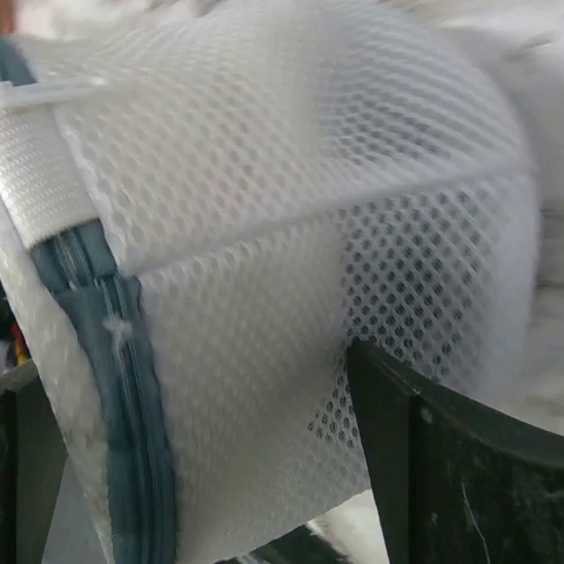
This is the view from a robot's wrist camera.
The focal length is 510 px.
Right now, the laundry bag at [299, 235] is 5 cm from the gripper tips.
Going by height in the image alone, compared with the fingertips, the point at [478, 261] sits higher.
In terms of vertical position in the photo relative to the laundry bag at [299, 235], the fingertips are further down.
